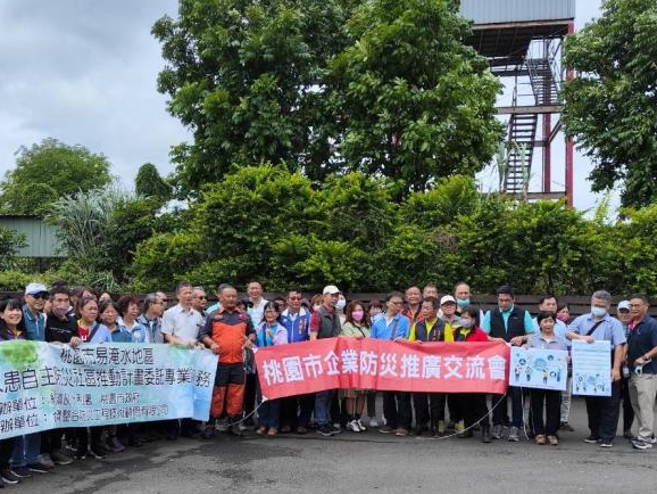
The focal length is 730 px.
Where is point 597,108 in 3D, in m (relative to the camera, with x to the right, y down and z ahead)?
(7.59, -3.88, 21.75)

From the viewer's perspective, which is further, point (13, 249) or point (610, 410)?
point (13, 249)

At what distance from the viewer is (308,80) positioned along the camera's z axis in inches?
808

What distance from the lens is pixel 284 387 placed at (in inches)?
368

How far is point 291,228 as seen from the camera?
14.3m

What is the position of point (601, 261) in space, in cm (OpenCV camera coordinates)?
(491, 28, 1361)

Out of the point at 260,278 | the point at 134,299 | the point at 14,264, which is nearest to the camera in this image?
the point at 134,299

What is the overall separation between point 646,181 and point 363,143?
8127mm

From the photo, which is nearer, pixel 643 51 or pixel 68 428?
pixel 68 428

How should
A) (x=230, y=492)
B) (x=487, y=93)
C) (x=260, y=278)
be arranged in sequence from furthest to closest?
(x=487, y=93)
(x=260, y=278)
(x=230, y=492)

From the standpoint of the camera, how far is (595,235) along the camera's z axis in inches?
538

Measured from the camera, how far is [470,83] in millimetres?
18753

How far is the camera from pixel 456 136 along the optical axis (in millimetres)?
18026

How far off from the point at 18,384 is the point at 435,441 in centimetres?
502

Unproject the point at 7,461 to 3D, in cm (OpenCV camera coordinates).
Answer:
(-299, 199, 653)

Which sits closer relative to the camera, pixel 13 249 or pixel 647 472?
pixel 647 472

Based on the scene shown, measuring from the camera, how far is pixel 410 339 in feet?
31.7

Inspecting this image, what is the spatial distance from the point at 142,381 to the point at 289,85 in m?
13.7

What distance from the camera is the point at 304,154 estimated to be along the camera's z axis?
809 inches

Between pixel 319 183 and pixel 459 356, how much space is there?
10057mm

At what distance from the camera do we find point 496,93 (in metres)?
20.2

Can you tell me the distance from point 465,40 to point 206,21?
1289cm

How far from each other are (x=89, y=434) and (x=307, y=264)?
248 inches
